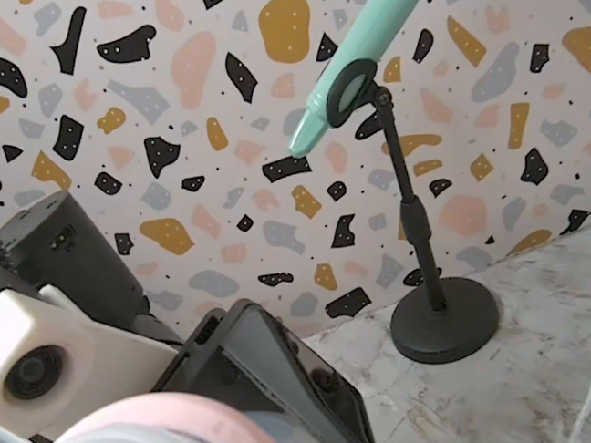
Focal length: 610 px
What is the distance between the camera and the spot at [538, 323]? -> 61.5 cm.
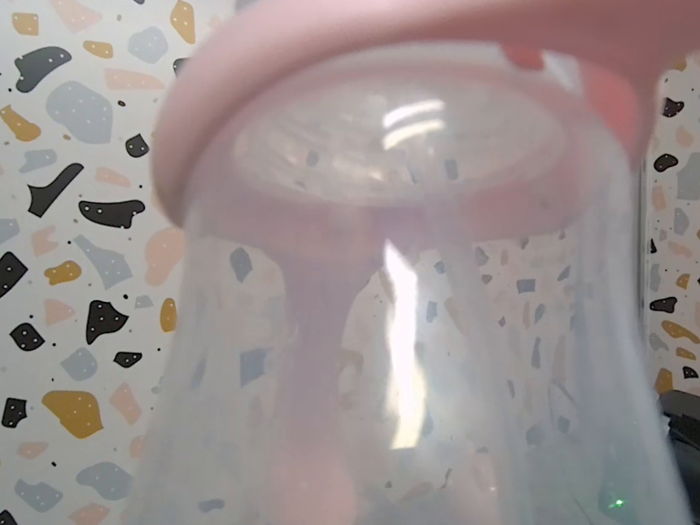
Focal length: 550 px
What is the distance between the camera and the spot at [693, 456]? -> 31.5 cm.
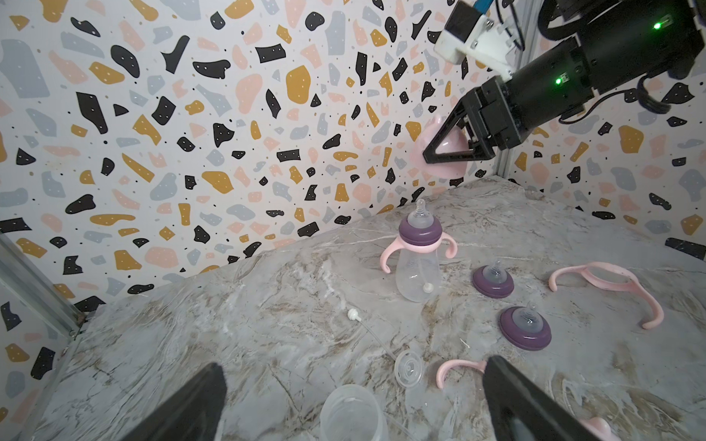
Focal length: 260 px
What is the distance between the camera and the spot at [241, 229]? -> 59.7 cm.
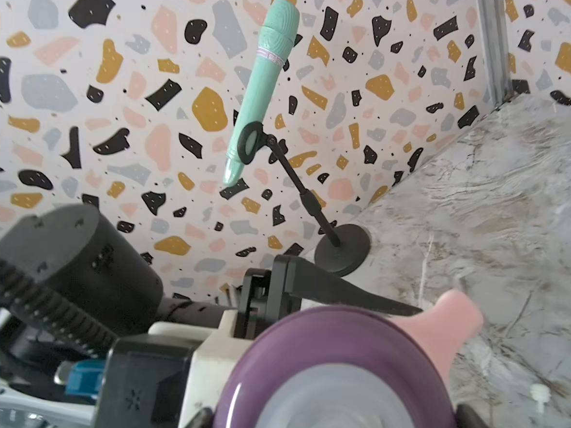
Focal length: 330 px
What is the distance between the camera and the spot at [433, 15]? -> 60.5 cm.
